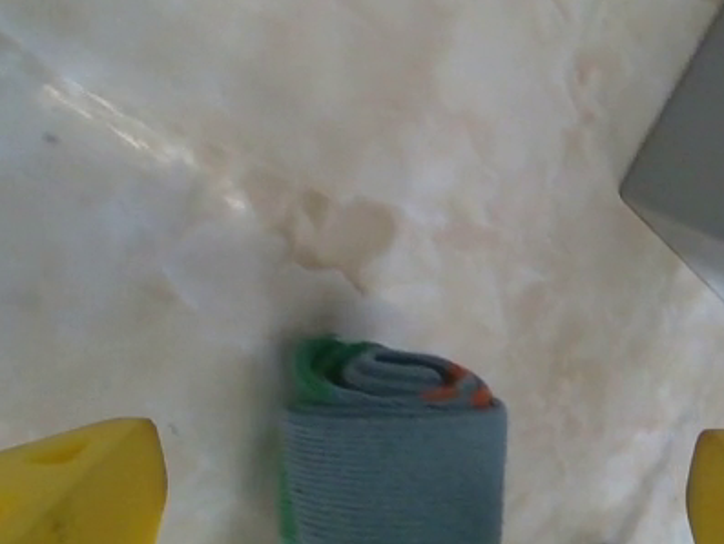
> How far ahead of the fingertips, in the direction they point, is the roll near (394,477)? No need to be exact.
6 centimetres.
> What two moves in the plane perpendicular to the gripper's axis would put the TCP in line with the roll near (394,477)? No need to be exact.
Left 1 centimetre, down 6 centimetres.
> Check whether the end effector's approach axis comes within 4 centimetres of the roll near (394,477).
no
